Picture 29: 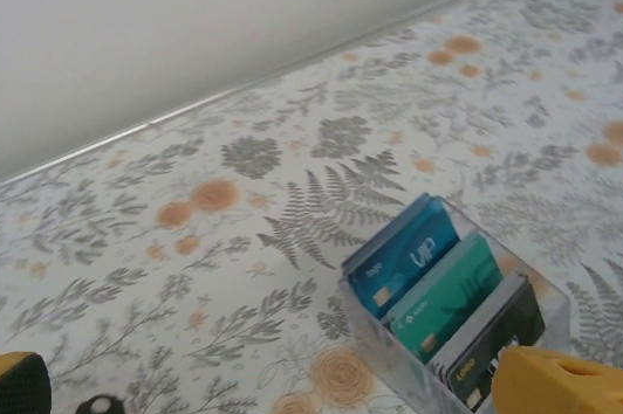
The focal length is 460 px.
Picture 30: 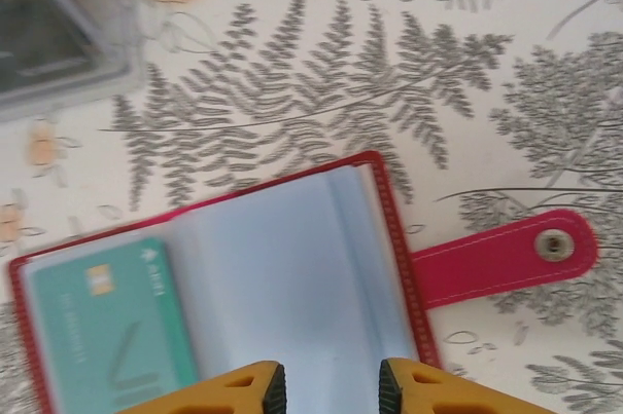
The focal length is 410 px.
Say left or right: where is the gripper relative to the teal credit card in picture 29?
left
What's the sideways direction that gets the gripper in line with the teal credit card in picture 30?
left
